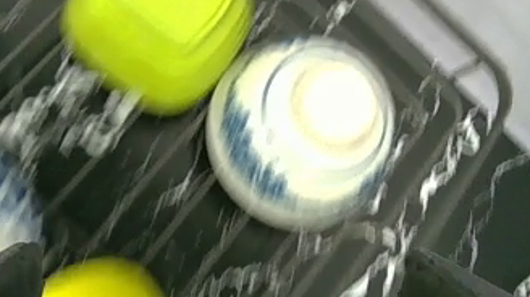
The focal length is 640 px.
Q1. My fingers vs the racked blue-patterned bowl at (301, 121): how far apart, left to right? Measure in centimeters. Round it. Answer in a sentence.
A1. Lining my fingers up with the racked blue-patterned bowl at (301, 121) takes a sideways move of 5 cm to the right.

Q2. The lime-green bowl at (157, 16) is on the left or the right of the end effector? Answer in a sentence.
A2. To bring the tool in line with the lime-green bowl at (157, 16), nudge it left.

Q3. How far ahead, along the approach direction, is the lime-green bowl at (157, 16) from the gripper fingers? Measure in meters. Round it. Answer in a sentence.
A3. To be level with the lime-green bowl at (157, 16), the gripper must still advance 0.21 m.

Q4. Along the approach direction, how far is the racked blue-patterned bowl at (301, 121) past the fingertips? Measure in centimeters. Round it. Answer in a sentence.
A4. To be level with the racked blue-patterned bowl at (301, 121), the gripper must still advance 17 cm.

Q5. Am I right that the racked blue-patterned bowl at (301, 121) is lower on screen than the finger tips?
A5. No.

